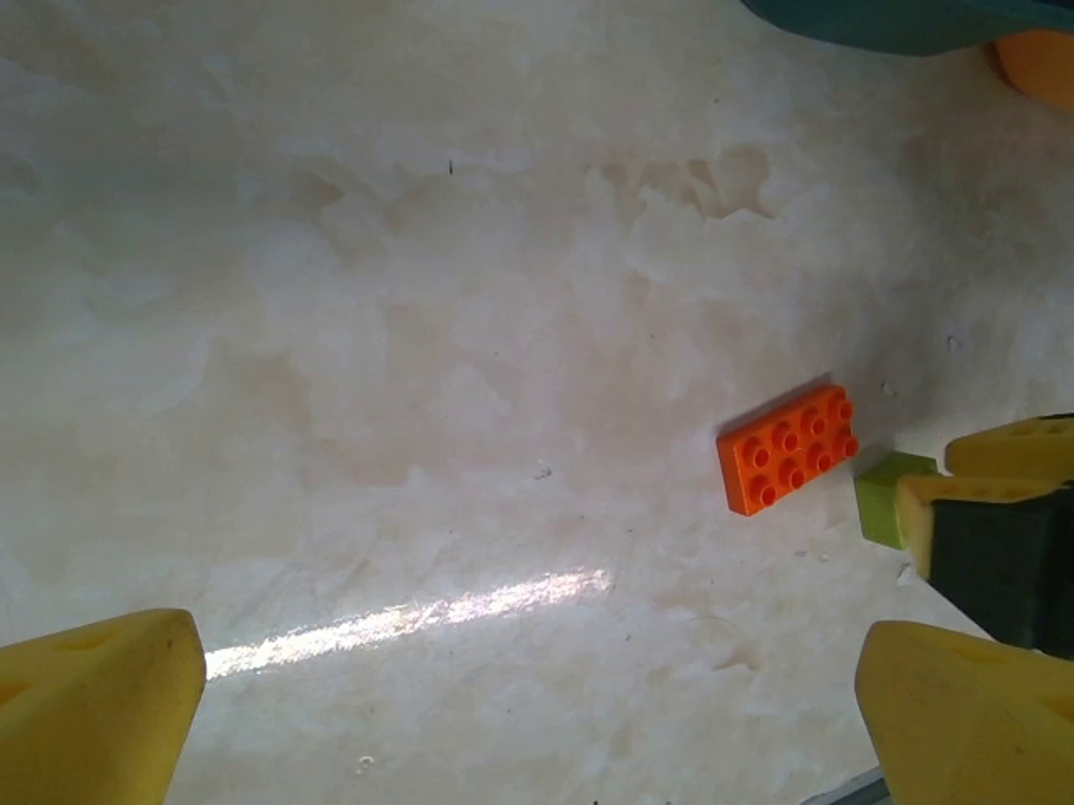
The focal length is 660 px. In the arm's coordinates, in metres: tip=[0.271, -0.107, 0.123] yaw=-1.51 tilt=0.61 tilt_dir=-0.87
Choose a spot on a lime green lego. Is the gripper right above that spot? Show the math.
Lime green lego: at (875, 487)
Spot straight below the gripper: (344, 491)
Offset right in the picture ~ 0.226 m
Offset up in the picture ~ -0.021 m
Picture right, in the arm's axes = (cos(yaw), sin(yaw)) = (cos(-1.51), sin(-1.51)) = (0.061, -0.998)
Picture up, in the arm's axes = (-sin(yaw), cos(yaw)) = (0.998, 0.061)
Move = offset right * picture right + offset up * picture up = 0.226 * (0.061, -0.998) + (-0.021) * (0.998, 0.061) = (-0.007, -0.227) m
New position = tip + move = (0.271, -0.107) + (-0.007, -0.227) = (0.264, -0.334) m
Distance to move = sqrt((-0.007)**2 + (-0.227)**2) = 0.227 m
Lined up (within 0.02 m)? 0.227 >= 0.02, so no
